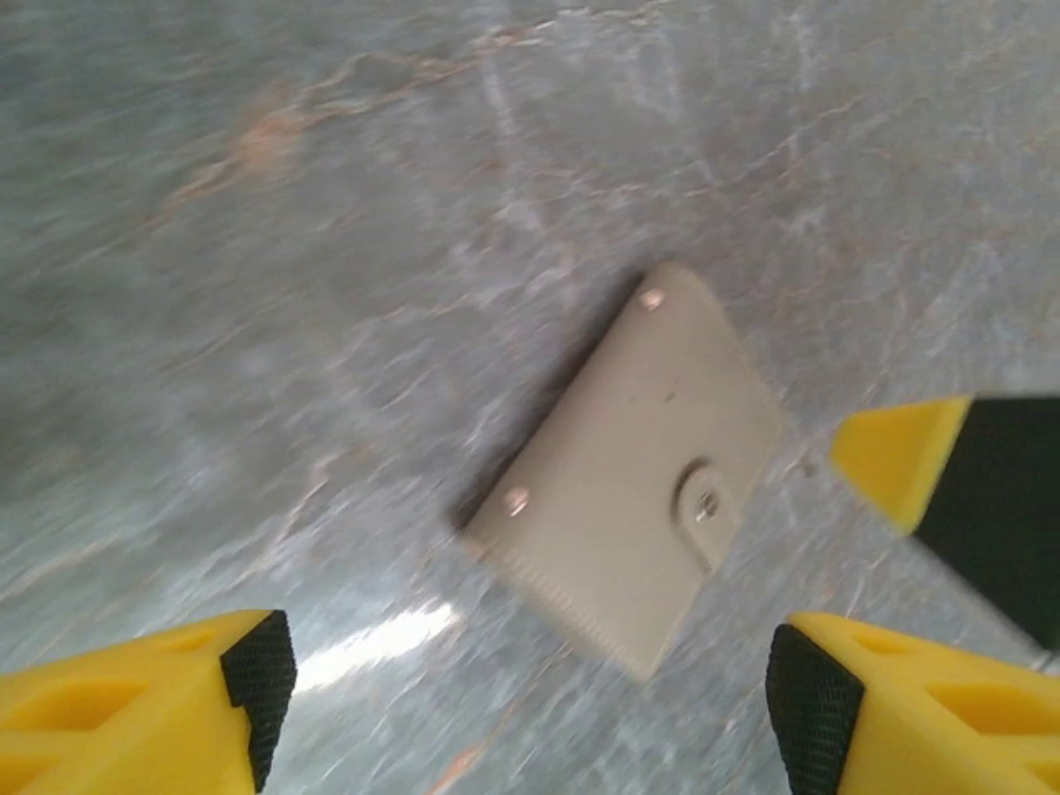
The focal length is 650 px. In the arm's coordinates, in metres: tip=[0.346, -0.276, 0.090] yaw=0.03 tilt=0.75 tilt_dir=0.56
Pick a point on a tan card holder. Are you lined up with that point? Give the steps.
Tan card holder: at (613, 514)
Spot straight below the gripper: (331, 525)
Gap right in the picture: about 0.073 m
Gap up in the picture: about -0.007 m
Picture right, in the arm's axes = (cos(yaw), sin(yaw)) = (cos(0.03), sin(0.03)) = (1.000, 0.030)
Picture up, in the arm's axes = (-sin(yaw), cos(yaw)) = (-0.030, 1.000)
Move = gap right * picture right + gap up * picture up = 0.073 * (1.000, 0.030) + (-0.007) * (-0.030, 1.000) = (0.073, -0.005) m
Target = tip + move = (0.346, -0.276) + (0.073, -0.005) = (0.419, -0.281) m
Length of the move = sqrt(0.073^2 + (-0.005)^2) = 0.073 m
Lined up (within 0.02 m)? 0.073 >= 0.02, so no
